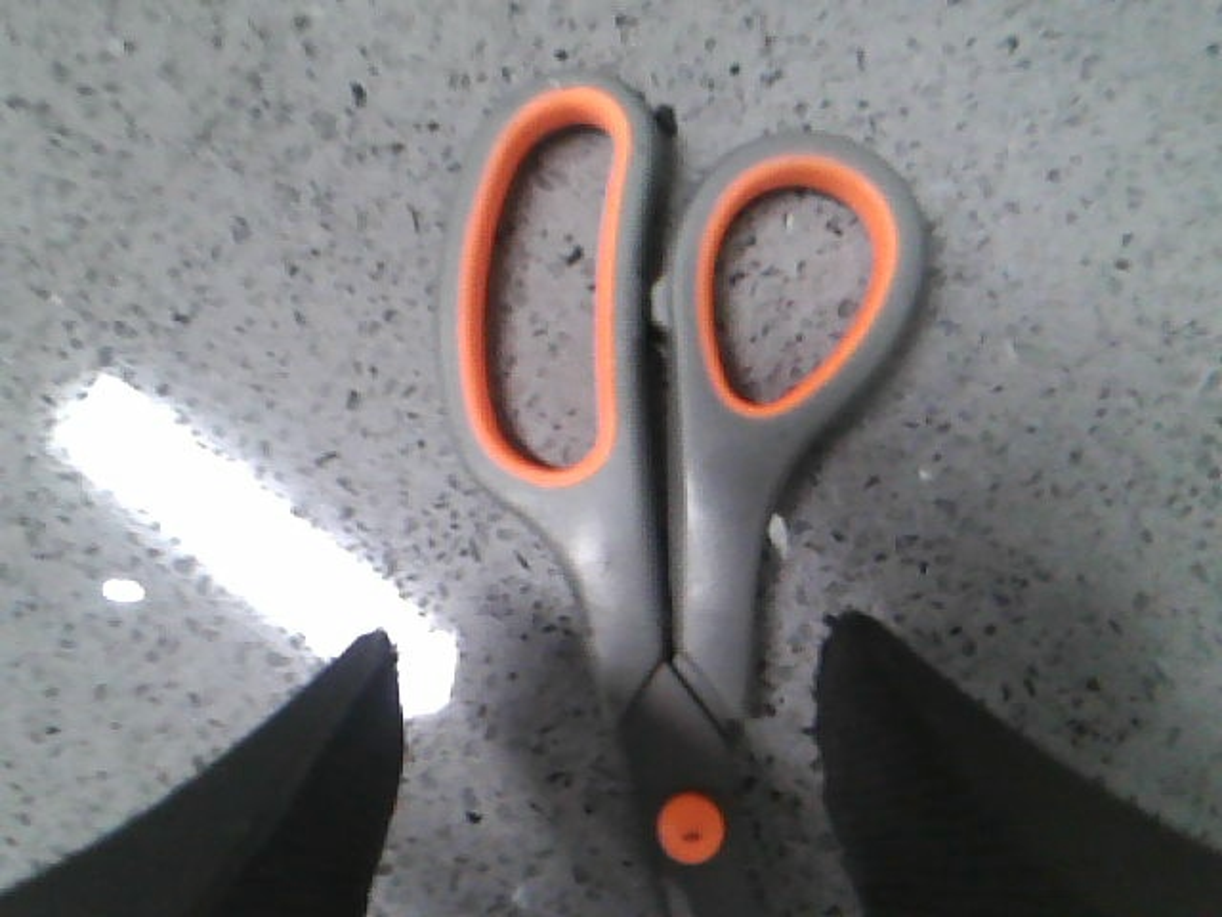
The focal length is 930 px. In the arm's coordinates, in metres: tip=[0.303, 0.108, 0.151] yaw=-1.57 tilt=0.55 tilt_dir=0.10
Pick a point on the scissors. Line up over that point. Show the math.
Scissors: at (655, 526)
Where the gripper would land: (632, 678)
Gap right in the picture ≈ 0.004 m
Gap up in the picture ≈ 0.023 m
Picture right, in the arm's axes = (cos(yaw), sin(yaw)) = (cos(-1.57), sin(-1.57)) = (0.001, -1.000)
Picture up, in the arm's axes = (-sin(yaw), cos(yaw)) = (1.000, 0.001)
Move = gap right * picture right + gap up * picture up = 0.004 * (0.001, -1.000) + 0.023 * (1.000, 0.001) = (0.023, -0.004) m
Goal = tip + move = (0.303, 0.108) + (0.023, -0.004) = (0.326, 0.104) m
Length of the move = sqrt(0.023^2 + (-0.004)^2) = 0.023 m
Lined up already (within 0.02 m)? 0.023 >= 0.02, so no
